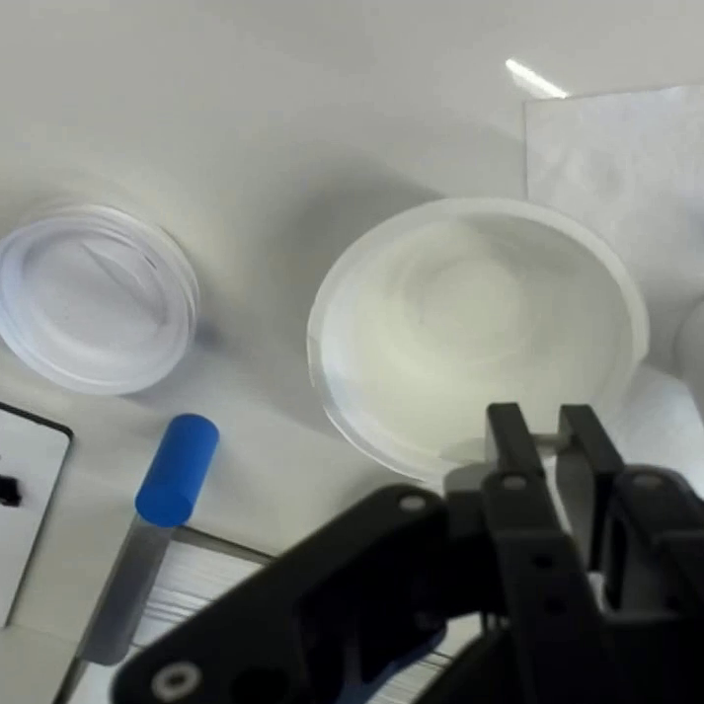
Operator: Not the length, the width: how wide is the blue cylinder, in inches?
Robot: 1.1
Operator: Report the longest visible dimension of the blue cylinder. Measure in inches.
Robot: 2.6
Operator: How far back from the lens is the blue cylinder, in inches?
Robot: 15.4
